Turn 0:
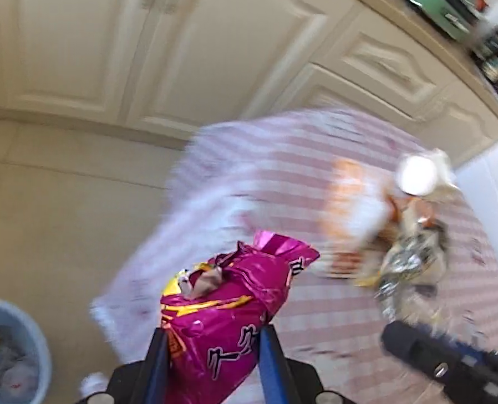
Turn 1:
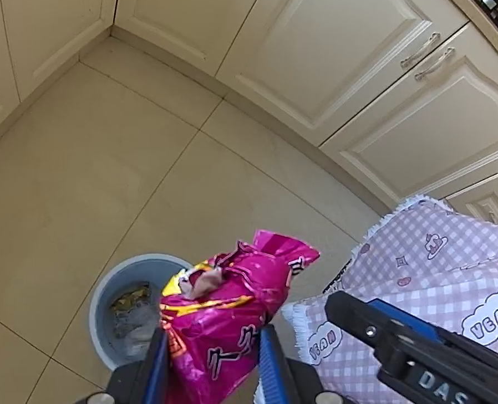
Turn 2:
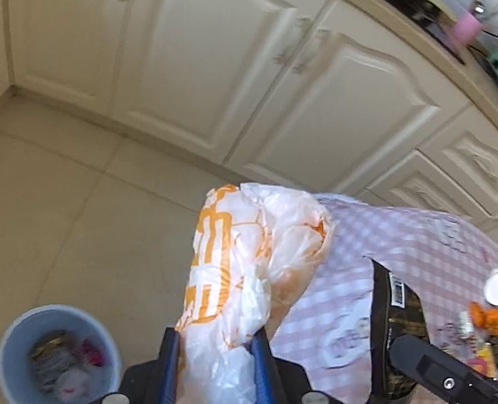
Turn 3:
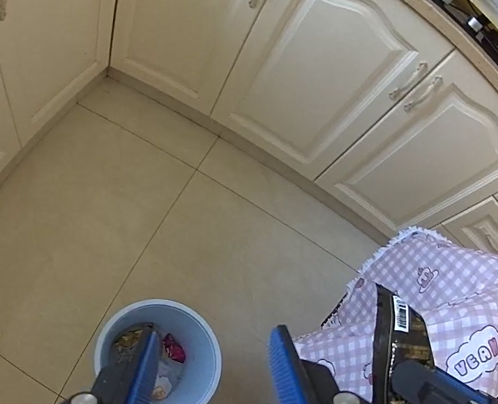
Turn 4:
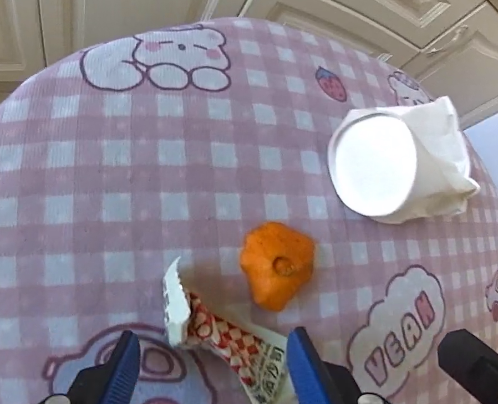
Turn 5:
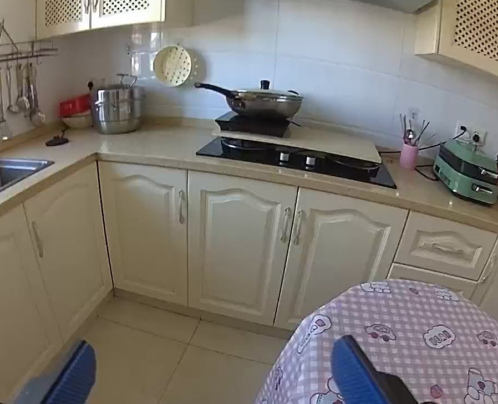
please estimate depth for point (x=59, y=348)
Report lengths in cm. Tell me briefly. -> About 115.4 centimetres.
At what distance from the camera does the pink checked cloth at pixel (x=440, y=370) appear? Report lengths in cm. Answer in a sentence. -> That's 52.6 centimetres.
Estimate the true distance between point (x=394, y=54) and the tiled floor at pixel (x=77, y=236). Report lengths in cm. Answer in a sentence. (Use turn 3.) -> My estimate is 94.7 centimetres.
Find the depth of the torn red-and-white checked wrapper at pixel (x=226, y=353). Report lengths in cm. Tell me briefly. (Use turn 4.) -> About 11.9 centimetres from the camera.
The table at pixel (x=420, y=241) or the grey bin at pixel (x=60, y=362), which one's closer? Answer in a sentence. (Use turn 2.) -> It looks like the table is nearer.
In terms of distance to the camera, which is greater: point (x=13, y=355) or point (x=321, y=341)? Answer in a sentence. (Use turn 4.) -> Point (x=321, y=341) is the more distant one.
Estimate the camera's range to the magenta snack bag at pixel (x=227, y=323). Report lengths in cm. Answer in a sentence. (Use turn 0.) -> The camera is 11.2 centimetres from the magenta snack bag at pixel (x=227, y=323).
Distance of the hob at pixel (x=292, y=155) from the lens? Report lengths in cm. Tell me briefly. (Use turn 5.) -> Close to 126.6 centimetres.
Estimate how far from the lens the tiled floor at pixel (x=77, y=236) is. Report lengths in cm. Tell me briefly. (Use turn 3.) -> Maybe 85.9 centimetres.
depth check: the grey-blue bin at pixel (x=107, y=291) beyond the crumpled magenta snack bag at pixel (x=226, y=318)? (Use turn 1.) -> yes
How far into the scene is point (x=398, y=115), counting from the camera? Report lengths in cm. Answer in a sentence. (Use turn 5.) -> It's roughly 151.5 centimetres from the lens.
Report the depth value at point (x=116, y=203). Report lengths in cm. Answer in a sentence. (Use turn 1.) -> I'd estimate 87.6 centimetres.
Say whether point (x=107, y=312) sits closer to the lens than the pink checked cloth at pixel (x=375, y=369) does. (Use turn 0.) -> no
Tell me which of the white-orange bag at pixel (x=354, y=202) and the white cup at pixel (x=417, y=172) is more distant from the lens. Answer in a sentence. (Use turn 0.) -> The white cup is the farther one.
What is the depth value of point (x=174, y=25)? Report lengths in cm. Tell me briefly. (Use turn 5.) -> 154.6 centimetres.
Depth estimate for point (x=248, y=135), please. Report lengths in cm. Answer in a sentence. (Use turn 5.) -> I'd estimate 126.7 centimetres.
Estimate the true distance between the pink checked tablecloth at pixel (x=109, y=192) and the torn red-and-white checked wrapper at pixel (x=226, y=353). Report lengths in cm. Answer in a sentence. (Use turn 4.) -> The distance is about 7.9 centimetres.
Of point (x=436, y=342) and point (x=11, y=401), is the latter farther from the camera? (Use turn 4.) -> no
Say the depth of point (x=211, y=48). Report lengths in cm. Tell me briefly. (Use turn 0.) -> 78.9 centimetres.
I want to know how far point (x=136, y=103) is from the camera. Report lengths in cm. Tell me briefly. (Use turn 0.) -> Somewhere near 93.4 centimetres.
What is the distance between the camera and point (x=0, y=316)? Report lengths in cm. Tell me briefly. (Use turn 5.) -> 83.0 centimetres from the camera.
